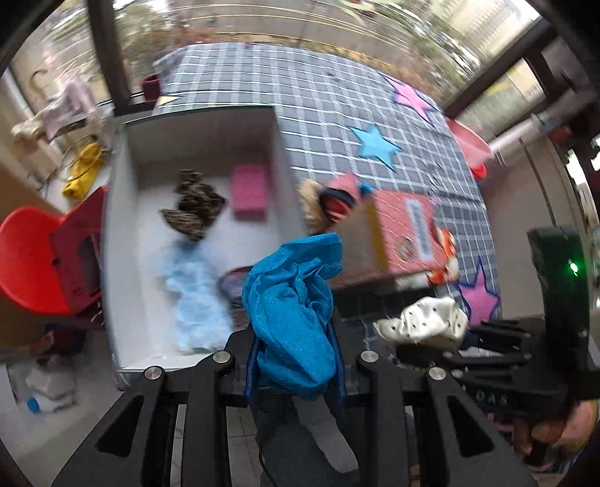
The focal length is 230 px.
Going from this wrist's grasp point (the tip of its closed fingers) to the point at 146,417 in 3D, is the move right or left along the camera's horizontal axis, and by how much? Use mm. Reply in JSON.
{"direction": "left", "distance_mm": 43}

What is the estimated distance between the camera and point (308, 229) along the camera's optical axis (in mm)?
223

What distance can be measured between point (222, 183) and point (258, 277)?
0.843 ft

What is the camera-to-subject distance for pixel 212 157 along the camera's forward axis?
1.040 feet

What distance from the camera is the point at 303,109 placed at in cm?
39.1

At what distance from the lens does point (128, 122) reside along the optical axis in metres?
0.20

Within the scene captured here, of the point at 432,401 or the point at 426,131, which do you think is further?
the point at 426,131

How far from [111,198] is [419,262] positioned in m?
0.31

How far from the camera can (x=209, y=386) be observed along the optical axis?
0.202 ft

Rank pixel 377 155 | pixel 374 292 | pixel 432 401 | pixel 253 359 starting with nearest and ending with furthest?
pixel 432 401, pixel 253 359, pixel 374 292, pixel 377 155

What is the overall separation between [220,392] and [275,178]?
0.888ft

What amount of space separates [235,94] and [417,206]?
1.287 ft

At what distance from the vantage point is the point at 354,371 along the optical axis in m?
0.07

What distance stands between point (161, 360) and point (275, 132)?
300 mm

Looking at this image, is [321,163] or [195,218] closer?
[195,218]

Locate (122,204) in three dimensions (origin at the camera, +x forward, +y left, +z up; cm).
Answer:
(21.2, 20.3, 6.1)

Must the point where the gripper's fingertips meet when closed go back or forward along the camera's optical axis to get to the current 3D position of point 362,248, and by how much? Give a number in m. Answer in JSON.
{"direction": "forward", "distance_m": 0.086}

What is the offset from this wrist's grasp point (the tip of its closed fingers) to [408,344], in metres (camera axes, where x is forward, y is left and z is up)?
(0.025, -0.089, -0.034)

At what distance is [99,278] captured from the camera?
1.372 feet

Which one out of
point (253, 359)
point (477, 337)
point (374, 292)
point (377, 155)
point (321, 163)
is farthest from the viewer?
point (377, 155)

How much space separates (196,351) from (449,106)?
1.58m

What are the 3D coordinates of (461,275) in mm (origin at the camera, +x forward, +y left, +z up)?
(399, -360, -43)

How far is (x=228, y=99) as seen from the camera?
0.35 m

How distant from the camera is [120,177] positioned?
203 mm

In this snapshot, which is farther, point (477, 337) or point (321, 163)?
point (321, 163)

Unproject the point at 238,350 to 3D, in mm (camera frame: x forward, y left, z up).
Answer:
(83, 22, -37)

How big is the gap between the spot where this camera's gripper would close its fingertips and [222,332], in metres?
0.13
